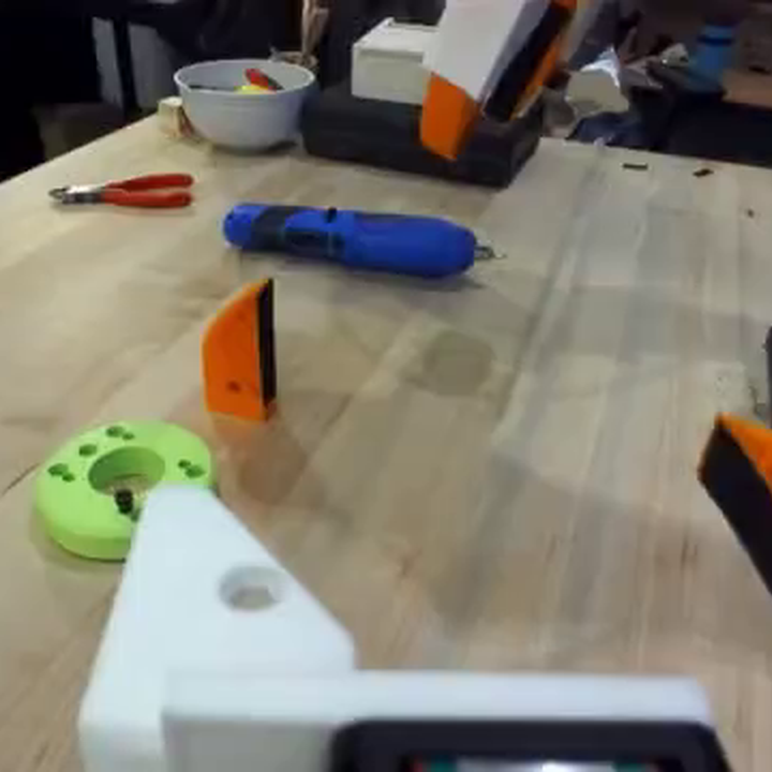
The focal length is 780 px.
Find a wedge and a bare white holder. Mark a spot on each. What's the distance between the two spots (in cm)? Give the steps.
Wedge: at (241, 350), depth ≈ 44.5 cm
Bare white holder: at (213, 622), depth ≈ 11.8 cm
Gap in the image plane ≈ 7.2 cm
Depth gap = 44.5 - 11.8 = 32.7 cm
Total distance = √(gap in the image plane² + depth gap²) = √(7.2² + 32.7²) = 33.5 cm
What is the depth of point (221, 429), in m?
0.459
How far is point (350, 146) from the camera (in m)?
0.827
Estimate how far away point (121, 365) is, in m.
0.512
